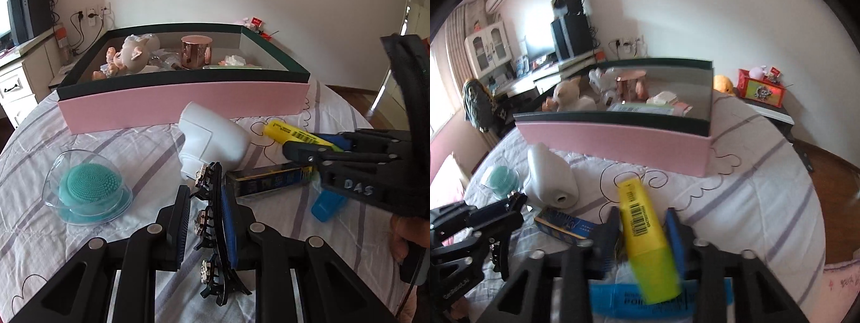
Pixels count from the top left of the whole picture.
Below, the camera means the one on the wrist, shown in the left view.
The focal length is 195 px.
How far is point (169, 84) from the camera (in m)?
0.172
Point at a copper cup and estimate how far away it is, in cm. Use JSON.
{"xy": [197, 50], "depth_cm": 24.9}
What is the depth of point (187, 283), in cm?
9.7
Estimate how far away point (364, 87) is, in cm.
196.0
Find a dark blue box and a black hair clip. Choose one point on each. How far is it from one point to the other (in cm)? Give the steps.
Dark blue box: at (270, 180), depth: about 14.0 cm
Black hair clip: at (212, 233), depth: about 10.3 cm
Difference in the image plane: about 5.1 cm
Depth difference = 14.0 - 10.3 = 3.7 cm
Distance = sqrt(difference in the image plane^2 + depth difference^2) = sqrt(5.1^2 + 3.7^2) = 6.3 cm
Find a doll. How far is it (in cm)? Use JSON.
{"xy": [126, 58], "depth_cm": 18.8}
